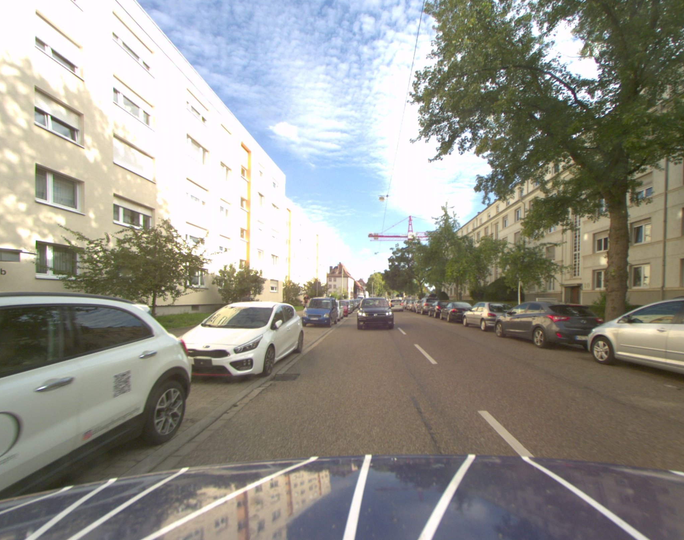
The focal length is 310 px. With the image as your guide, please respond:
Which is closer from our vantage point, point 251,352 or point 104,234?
point 251,352

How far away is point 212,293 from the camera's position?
898 inches

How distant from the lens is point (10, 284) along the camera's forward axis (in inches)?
448

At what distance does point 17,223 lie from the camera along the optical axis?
38.6ft

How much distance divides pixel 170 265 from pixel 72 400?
41.0ft

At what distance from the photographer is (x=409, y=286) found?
249ft

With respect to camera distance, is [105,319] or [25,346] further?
[105,319]

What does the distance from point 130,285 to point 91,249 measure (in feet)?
9.81

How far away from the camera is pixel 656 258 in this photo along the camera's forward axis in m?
18.0

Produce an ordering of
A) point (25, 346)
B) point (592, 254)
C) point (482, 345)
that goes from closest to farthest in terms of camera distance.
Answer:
point (25, 346), point (482, 345), point (592, 254)

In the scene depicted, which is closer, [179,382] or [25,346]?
[25,346]

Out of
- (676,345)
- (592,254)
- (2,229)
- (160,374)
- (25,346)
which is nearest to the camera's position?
(25,346)

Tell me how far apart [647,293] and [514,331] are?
16449 millimetres

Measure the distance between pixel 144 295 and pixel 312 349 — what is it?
7.02 m

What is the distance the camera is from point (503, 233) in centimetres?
4154

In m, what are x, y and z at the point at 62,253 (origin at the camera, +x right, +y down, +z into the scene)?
(-11.18, -0.57, 13.61)

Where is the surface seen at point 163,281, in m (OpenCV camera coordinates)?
(-7.46, 0.56, 13.74)

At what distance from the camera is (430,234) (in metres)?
34.7

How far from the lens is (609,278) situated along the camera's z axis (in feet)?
39.3

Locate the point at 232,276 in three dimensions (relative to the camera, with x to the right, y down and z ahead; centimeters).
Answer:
(-731, 55, 2170)

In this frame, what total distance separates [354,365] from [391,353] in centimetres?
163

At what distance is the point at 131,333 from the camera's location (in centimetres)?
326

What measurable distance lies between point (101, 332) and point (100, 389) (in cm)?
61
